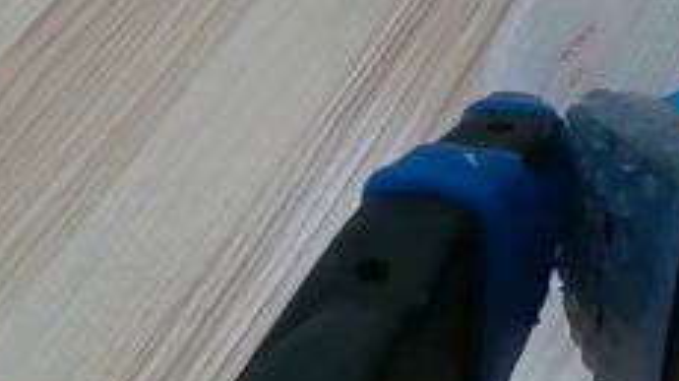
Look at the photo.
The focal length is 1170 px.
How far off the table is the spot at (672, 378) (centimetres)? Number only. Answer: 15
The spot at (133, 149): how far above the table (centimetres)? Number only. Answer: 0
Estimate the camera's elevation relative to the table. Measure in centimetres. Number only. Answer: 25
